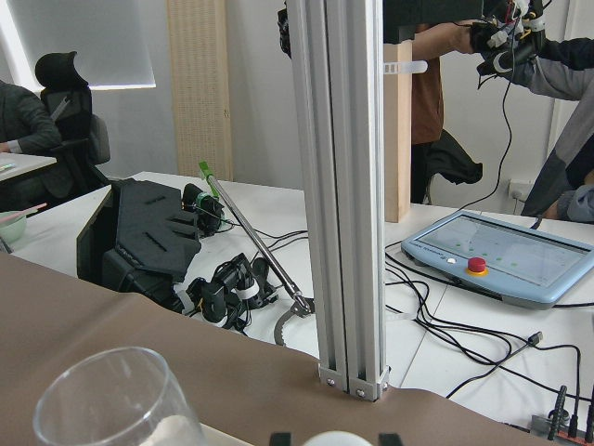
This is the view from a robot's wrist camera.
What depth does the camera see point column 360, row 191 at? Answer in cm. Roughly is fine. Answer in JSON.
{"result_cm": 34}

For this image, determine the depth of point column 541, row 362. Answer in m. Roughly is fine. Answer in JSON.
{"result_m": 0.60}

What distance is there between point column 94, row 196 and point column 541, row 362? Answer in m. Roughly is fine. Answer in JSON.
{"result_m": 1.32}

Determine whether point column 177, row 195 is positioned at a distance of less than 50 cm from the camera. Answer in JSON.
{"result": false}

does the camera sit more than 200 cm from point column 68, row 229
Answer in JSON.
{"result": false}

